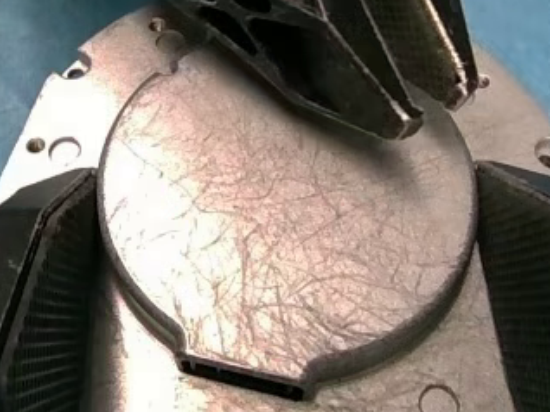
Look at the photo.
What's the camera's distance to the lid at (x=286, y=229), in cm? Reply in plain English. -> Roughly 9.4 cm from the viewpoint.
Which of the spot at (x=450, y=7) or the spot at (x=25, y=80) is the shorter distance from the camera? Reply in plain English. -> Should be the spot at (x=450, y=7).
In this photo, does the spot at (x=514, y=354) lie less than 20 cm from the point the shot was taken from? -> Yep
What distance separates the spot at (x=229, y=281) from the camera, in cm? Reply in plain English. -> About 9.0 cm.
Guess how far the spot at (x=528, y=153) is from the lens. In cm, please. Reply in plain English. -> I'd say 10.8 cm.
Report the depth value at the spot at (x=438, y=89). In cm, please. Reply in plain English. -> The spot at (x=438, y=89) sits about 9.3 cm away.
